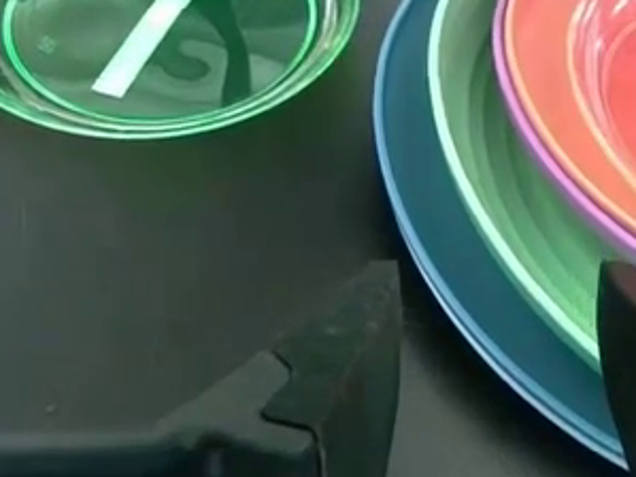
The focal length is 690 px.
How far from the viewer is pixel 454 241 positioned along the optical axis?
0.198 metres

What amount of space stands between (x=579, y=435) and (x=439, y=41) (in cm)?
12.2

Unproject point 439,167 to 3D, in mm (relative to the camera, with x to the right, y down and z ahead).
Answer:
(37, -22, 205)

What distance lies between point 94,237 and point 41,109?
0.171 ft

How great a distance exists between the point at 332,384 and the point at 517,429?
0.146 meters

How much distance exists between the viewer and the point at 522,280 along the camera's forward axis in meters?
0.173

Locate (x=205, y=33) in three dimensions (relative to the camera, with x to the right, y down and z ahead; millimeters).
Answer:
(-43, -81, 278)

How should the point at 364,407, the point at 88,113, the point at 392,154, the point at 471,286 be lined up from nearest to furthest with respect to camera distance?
the point at 364,407
the point at 471,286
the point at 392,154
the point at 88,113

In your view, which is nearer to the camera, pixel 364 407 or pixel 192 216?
pixel 364 407

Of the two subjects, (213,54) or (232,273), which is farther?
(213,54)

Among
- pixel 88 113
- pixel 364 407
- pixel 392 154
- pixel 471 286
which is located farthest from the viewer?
pixel 88 113

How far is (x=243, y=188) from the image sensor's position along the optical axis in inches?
9.47

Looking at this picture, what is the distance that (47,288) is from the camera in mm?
222

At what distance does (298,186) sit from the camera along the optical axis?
24.1 cm

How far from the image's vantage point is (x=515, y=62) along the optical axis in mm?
208

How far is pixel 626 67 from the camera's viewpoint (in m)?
0.228

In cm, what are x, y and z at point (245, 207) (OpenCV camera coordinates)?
(-2.3, -1.1, 23.6)

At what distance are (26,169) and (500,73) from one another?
158 millimetres

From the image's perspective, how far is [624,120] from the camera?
8.45 inches

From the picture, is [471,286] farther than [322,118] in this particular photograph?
No

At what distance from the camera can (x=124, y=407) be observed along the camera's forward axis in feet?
0.667

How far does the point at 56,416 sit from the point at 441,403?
0.343 ft
